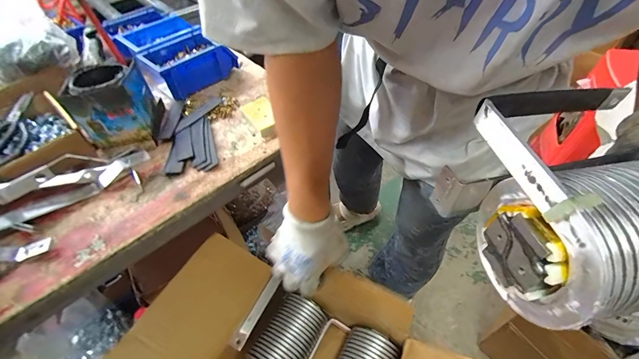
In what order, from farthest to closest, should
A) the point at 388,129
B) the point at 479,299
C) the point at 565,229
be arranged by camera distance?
1. the point at 479,299
2. the point at 388,129
3. the point at 565,229

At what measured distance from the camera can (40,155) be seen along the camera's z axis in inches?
17.29

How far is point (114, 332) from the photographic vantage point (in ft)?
2.345

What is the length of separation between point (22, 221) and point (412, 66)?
1.718 ft

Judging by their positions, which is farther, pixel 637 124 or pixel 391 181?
pixel 391 181

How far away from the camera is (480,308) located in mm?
1047

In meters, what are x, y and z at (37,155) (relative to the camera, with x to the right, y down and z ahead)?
(-0.404, -0.034, 0.437)

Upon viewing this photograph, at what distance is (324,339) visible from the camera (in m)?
0.616

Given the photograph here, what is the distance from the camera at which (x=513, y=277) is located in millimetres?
202

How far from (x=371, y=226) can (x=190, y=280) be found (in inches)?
33.69

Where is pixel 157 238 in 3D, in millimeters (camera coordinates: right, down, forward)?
(-218, 79, 409)

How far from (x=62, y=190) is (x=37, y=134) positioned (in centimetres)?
15.2

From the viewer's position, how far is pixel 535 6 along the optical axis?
0.228 meters

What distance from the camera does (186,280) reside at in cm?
52.9

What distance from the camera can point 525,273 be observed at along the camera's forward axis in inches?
7.51

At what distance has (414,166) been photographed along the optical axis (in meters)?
0.541

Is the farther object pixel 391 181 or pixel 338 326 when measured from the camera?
pixel 391 181

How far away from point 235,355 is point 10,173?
0.446 metres

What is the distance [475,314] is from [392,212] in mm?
471

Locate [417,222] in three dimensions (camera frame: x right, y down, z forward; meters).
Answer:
(0.202, 0.089, 0.626)

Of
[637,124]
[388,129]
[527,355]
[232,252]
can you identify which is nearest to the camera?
[637,124]

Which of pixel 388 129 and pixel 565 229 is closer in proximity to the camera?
pixel 565 229

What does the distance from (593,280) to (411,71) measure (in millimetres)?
268
